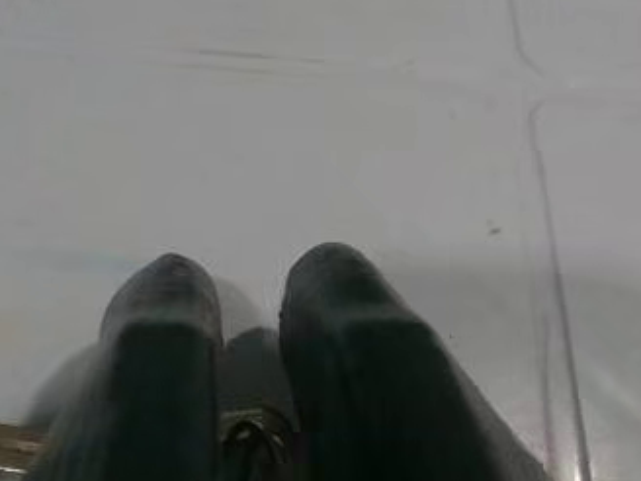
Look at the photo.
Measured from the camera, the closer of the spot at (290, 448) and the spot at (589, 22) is the spot at (290, 448).
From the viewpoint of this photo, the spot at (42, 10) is 0.156 m away.
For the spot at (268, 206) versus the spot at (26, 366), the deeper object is the spot at (268, 206).
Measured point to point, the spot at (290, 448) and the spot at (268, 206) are 0.044 m apart.
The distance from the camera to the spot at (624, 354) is 0.125 m.
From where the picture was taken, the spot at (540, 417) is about 0.116 m away.
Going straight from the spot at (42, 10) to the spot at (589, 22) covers 0.117 m.
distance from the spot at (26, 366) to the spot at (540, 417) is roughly 0.071 m
